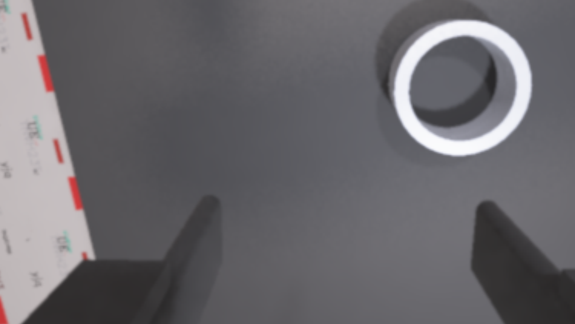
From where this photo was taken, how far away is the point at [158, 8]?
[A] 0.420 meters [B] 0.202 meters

A

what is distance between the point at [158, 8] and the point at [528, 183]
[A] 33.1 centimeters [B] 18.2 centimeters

A

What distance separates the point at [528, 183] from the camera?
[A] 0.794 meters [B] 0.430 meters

B

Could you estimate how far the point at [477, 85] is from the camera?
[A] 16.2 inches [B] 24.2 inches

A

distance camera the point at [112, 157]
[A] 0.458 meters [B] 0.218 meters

A

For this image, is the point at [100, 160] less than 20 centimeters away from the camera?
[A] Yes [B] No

B

